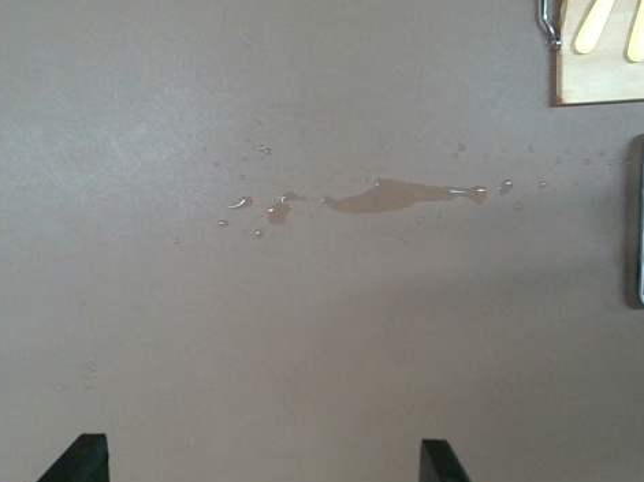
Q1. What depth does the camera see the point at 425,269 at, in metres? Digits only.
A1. 0.625

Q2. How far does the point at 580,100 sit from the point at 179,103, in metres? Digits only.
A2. 0.438

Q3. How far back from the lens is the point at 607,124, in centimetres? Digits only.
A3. 61.4

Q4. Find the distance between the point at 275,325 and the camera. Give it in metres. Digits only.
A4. 0.624

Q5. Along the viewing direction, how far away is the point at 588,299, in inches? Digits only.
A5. 25.2

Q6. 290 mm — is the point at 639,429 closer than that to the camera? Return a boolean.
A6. false

